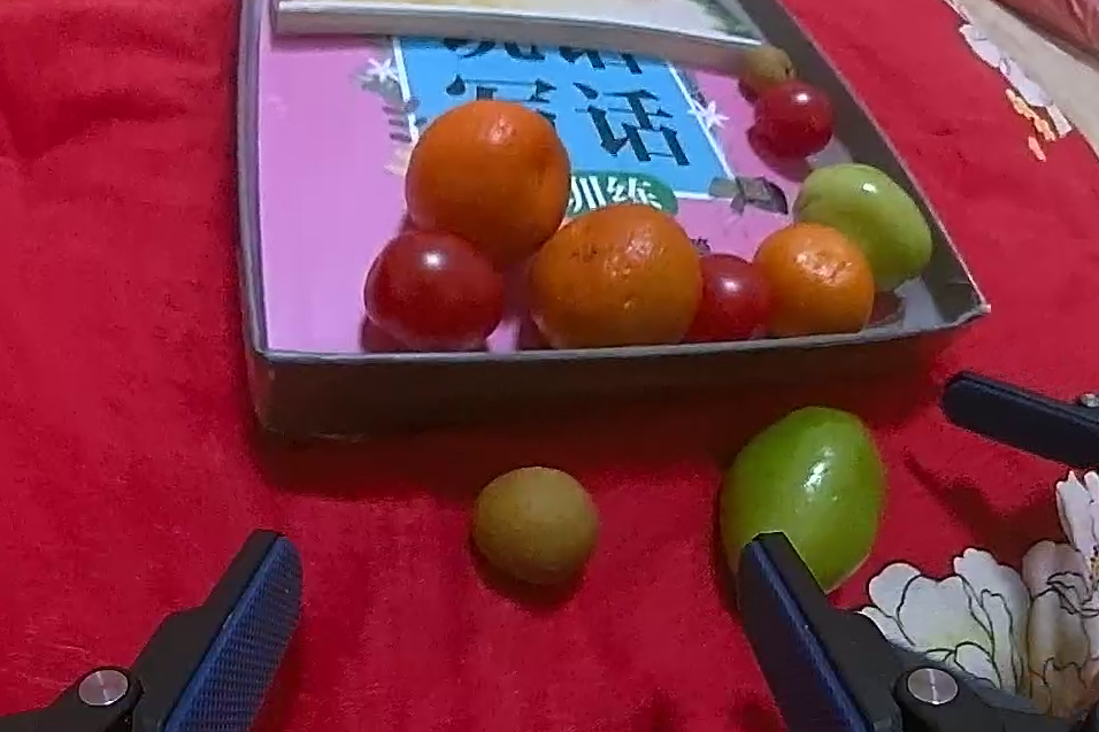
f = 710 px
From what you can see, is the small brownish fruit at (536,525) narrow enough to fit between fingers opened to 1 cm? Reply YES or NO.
NO.
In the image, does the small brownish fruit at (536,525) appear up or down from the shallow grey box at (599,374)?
Down.
